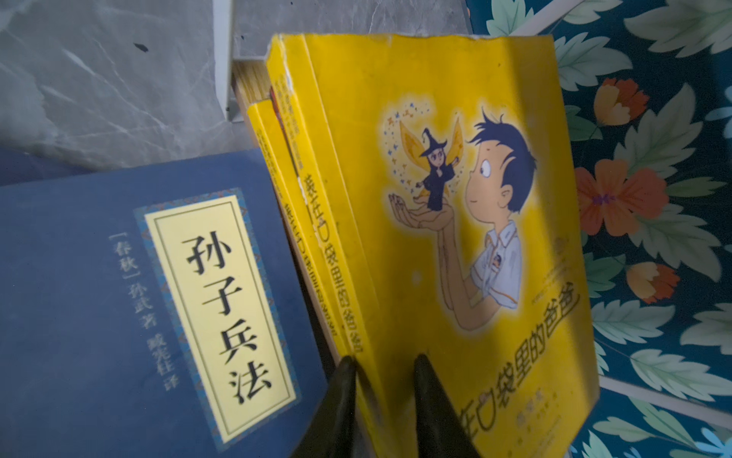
Sweeping the navy book seen at (161,357) farther from the top yellow book seen at (425,126): fingers go on which side of the navy book seen at (161,357), right or left, in the camera view? -> right
Is it true or false that the top yellow book seen at (425,126) lies on the side of the navy book seen at (161,357) opposite the right? -> false
In OpenGL-style texture coordinates with v = 0 at the bottom of the image, which has the greater v, the top yellow book seen at (425,126) or the navy book seen at (161,357)? -> the top yellow book
